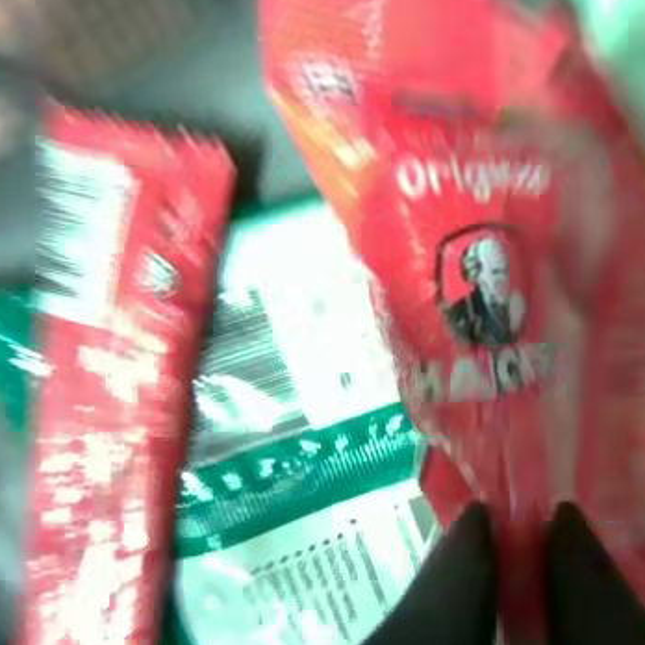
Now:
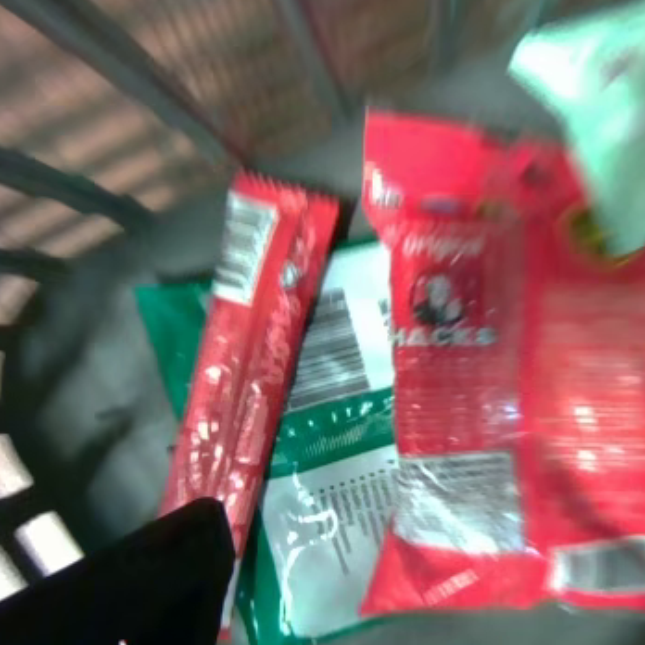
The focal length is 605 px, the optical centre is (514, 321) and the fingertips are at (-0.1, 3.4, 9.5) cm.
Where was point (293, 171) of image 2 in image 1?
[141, 101]
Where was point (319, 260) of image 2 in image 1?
[209, 244]
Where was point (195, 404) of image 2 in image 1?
[42, 475]
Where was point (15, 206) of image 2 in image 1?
out of view
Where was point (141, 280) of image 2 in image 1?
out of view
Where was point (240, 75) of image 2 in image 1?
out of view
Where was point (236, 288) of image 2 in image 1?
[75, 300]
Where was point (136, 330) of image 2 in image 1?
out of view
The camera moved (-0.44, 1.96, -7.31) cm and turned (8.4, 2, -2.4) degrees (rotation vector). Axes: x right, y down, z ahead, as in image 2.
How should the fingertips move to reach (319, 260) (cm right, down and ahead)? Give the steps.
In image 1: (209, 244)
Lens distortion: small
With the camera's turn undone = (209, 244) rotated by (-8.4, -2, 2.4) degrees = (187, 319)
Parallax in x = 187 - 319 = -132 px
Pixels from centre = 187 - 514 = -327 px
Depth = (focal length * move right - pixels from centre * move ahead) / parallax = (605 * (-0.44) - (-327) * (-7.31)) / (-132) = (-266.2 - 2390.37) / (-132) = -2656.57 / (-132) = 20.1 cm
Right of the camera = (x - centre x) * depth / focal length = (319 - 514) * 20.1 / 605 = -6.5 cm
Down from the camera = (y - centre y) * depth / focal length = (260 - 321) * 20.1 / 605 = -2.0 cm
From the fingertips = (right, down, depth) - fingertips = (-6.5, -2.0, 20.1) - (-0.1, 3.4, 9.5) = (-6.4, -5.4, 10.6) cm
If I closed now, would that point be between the fingertips? no
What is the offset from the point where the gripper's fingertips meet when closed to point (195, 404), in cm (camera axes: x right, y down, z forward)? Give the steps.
In image 1: (42, 475)
Lens distortion: small
With the camera's turn undone = (42, 475) rotated by (-8.4, -2, 2.4) degrees = (-26, 558)
Parallax in x = -26 - 195 = -221 px
Pixels from centre = -26 - 514 = -540 px
Depth = (focal length * move right - pixels from centre * move ahead) / parallax = (605 * (-0.44) - (-540) * (-7.31)) / (-221) = (-266.2 - 3947.4) / (-221) = -4213.6 / (-221) = 19.1 cm
Right of the camera ≈ -10.2 cm
Down from the camera ≈ 2.7 cm
From the fingertips = (right, down, depth) - fingertips = (-10.2, 2.7, 19.1) - (-0.1, 3.4, 9.5) = (-10.1, -0.7, 9.6) cm
If I closed now, would that point be between the fingertips? no
